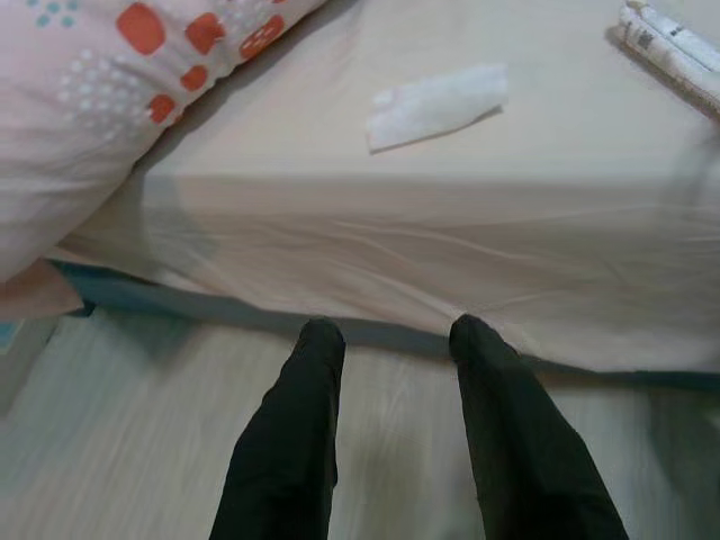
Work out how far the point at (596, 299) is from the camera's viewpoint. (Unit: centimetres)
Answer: 36.6 cm.
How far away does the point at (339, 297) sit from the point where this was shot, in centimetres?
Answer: 48.2 cm.
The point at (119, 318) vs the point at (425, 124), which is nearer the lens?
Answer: The point at (425, 124).
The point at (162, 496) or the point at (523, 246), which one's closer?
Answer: The point at (523, 246).
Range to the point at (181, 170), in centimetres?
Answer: 38.8 cm.
